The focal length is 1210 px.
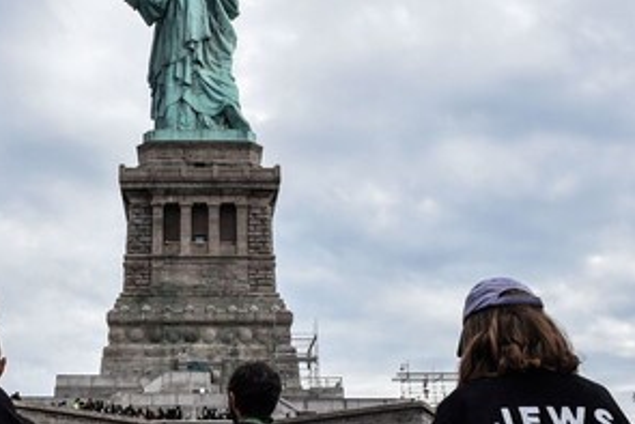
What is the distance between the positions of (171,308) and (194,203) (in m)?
4.05

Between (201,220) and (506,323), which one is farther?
(201,220)

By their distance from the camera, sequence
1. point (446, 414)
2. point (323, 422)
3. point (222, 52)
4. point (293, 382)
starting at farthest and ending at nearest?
point (222, 52)
point (293, 382)
point (323, 422)
point (446, 414)

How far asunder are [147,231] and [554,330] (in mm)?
37859

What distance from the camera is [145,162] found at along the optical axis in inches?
1651

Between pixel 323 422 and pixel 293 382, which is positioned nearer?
pixel 323 422

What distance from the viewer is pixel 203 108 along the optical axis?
43311mm

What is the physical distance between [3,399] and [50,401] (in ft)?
100

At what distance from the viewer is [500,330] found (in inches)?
158

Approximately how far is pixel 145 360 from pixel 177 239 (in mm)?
4967

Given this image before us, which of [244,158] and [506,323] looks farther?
[244,158]

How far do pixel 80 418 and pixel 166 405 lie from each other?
606 cm

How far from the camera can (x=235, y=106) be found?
4371 cm

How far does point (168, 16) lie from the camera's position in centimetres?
4412

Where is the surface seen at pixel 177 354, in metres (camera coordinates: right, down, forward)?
(-4.44, 4.51, 38.28)

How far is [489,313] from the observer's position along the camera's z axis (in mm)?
4049

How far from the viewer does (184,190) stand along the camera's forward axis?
136 ft

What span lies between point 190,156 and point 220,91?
297cm

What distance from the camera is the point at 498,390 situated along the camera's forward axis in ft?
12.8

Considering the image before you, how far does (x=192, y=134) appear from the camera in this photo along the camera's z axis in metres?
42.6

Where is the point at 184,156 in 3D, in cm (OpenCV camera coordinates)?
(-467, -196, 4222)

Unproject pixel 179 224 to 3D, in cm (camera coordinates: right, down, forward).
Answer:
(-474, 44, 4148)

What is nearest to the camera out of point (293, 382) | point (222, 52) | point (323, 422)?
point (323, 422)
